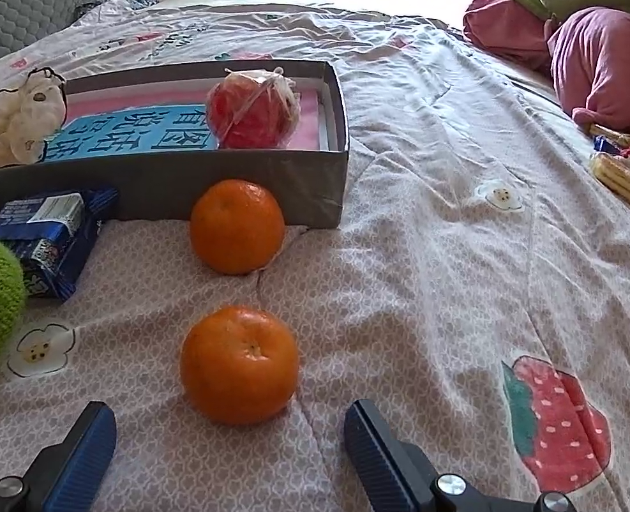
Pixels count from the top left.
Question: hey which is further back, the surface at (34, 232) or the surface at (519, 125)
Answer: surface at (519, 125)

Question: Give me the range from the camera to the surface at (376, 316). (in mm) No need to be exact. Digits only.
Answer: 144

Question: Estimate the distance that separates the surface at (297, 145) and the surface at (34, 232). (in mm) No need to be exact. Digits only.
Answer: 162

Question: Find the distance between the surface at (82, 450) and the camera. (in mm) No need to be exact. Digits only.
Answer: 74

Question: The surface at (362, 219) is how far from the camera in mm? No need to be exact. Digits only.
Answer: 195

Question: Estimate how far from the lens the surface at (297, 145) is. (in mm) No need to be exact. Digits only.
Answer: 242

